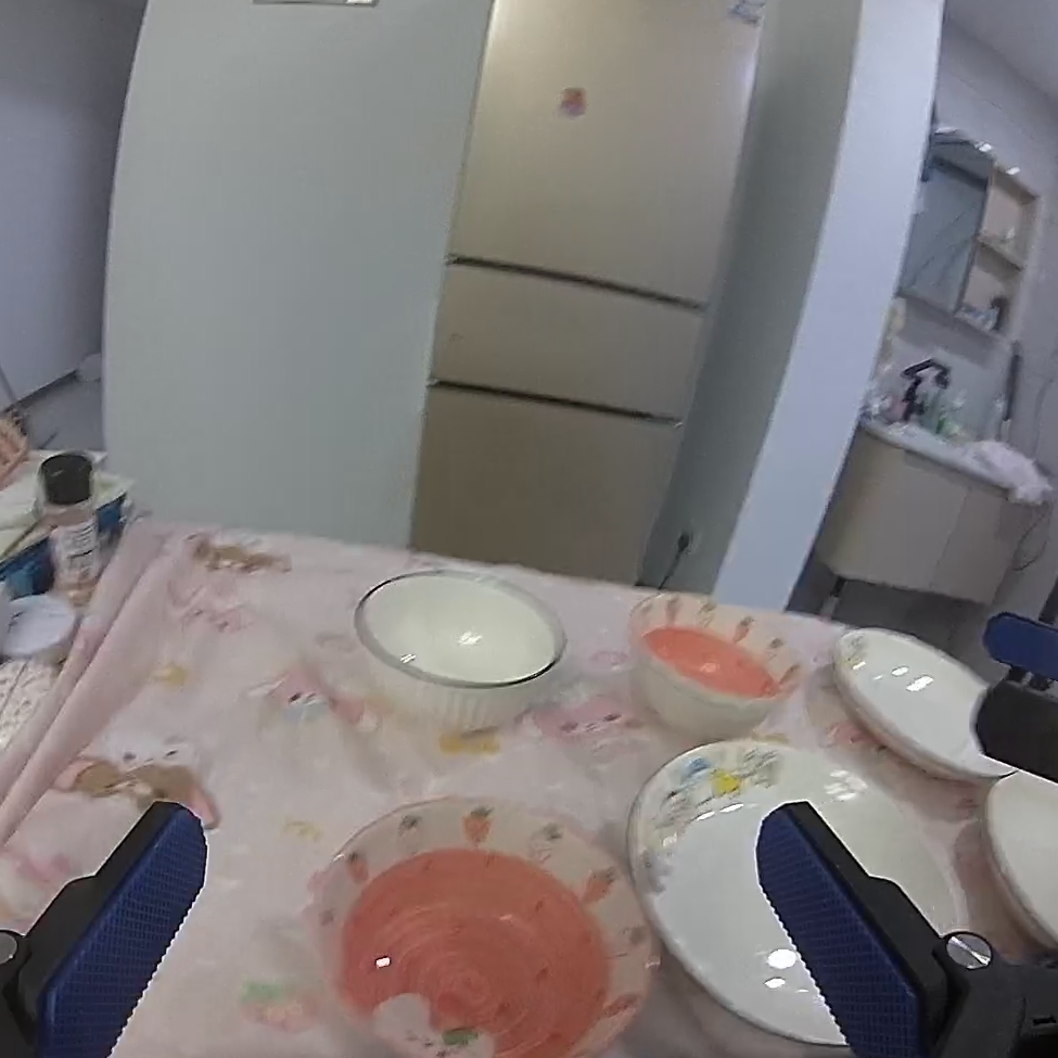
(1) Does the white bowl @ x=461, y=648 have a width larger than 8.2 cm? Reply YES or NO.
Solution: YES
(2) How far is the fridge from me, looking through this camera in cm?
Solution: About 121.3 cm
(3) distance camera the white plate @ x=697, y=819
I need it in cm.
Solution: About 34.7 cm
